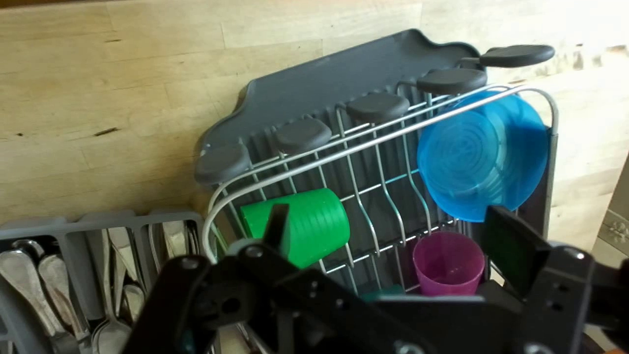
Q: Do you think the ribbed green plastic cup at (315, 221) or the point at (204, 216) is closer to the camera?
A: ribbed green plastic cup at (315, 221)
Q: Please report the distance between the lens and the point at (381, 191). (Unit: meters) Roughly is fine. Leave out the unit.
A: 0.39
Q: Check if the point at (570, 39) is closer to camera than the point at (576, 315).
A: Nope.
